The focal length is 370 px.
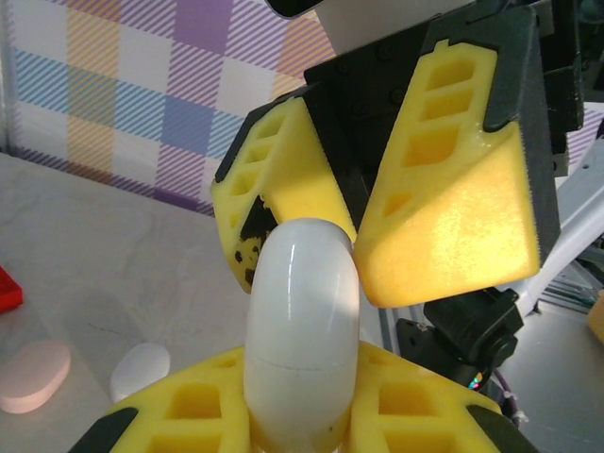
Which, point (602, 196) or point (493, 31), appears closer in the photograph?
point (493, 31)

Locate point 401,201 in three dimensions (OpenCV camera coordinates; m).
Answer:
(0.020, -0.005, 0.070)

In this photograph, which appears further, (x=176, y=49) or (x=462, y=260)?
(x=176, y=49)

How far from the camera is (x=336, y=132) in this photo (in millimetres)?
135

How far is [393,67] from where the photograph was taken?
12.3 cm

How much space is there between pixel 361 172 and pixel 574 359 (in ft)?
2.072

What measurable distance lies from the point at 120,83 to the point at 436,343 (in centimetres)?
63.9

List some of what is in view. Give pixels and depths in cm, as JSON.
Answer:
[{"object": "white oval charging case", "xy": [302, 330], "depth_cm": 5.8}]

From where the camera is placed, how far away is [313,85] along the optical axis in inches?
5.08

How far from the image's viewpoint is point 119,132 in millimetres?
676

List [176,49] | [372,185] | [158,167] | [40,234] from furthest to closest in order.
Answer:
[158,167] → [176,49] → [40,234] → [372,185]

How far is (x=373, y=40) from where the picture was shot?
0.129 metres

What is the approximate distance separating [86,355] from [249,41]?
0.500m

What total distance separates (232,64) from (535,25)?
1.953ft

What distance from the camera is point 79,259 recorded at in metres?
0.459

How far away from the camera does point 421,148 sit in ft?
0.257

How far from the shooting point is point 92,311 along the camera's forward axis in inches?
15.53

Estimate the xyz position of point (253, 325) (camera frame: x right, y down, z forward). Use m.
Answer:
(-0.007, 0.016, 0.062)
